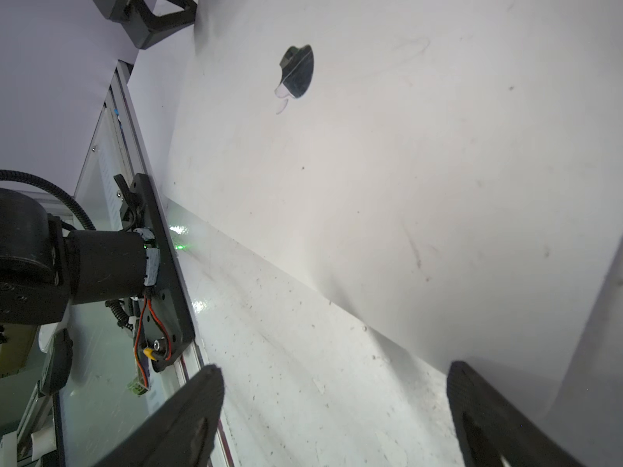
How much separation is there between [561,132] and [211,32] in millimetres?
267

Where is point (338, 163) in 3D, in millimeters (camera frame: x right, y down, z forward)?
(15, -35, 139)

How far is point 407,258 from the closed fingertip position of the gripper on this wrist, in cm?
5.5

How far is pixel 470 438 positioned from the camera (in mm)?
79

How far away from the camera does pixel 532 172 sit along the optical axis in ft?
0.27

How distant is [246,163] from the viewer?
0.640ft

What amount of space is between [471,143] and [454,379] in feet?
0.27

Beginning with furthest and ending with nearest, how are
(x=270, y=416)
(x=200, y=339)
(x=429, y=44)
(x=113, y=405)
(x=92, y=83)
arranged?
(x=92, y=83) > (x=113, y=405) > (x=200, y=339) > (x=270, y=416) > (x=429, y=44)

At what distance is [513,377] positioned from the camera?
0.09 meters

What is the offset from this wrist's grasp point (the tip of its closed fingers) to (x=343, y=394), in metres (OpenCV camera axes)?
(0.009, 0.031, 0.045)

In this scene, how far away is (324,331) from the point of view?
14.9 cm

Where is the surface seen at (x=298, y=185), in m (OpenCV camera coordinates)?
(-0.007, -0.027, 0.159)

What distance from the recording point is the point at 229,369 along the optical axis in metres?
0.21

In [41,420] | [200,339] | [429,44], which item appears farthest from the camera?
[41,420]

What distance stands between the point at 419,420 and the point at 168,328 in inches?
8.79

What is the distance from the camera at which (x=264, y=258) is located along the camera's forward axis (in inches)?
7.13

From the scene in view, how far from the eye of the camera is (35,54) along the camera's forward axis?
1.192 ft

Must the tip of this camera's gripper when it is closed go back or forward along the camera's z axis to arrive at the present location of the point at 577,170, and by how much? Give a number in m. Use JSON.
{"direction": "back", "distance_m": 0.020}

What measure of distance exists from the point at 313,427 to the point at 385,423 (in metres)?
0.05

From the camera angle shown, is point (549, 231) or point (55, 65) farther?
point (55, 65)

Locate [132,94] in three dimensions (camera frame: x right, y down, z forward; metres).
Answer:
(-0.237, -0.175, 0.368)

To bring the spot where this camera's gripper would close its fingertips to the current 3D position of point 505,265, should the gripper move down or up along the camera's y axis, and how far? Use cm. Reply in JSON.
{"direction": "up", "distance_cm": 3.8}

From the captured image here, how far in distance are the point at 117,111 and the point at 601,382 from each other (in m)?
0.54

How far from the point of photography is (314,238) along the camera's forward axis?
15.0 cm

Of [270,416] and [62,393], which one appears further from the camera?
[62,393]

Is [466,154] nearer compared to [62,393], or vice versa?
[466,154]

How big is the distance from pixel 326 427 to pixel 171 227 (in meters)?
0.22
